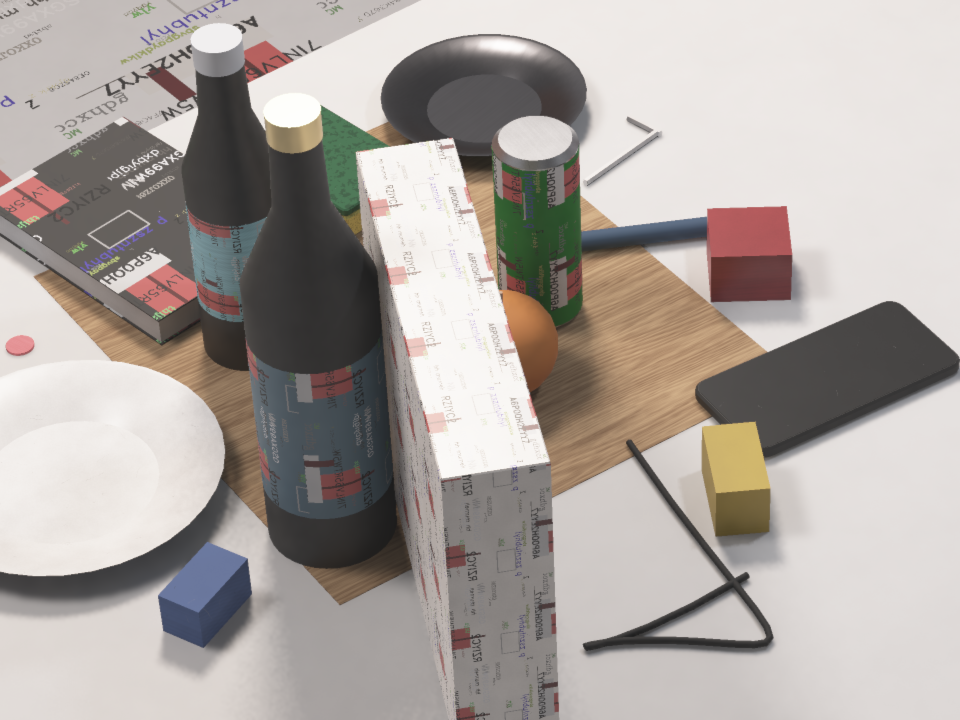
1. Give an estimate of the overall length of the block near (205, 594). Measure in metres. Just the number.
0.06
2. width of the bottle near (316, 359) (metres)? Just the number.
0.08
3. I'm about to grab the block near (205, 594). How wide is it (metres)? Just the number.
0.04
4. Guess how far the bottle near (316, 359) is from the lens. Measure in metres. Just the number.
1.69
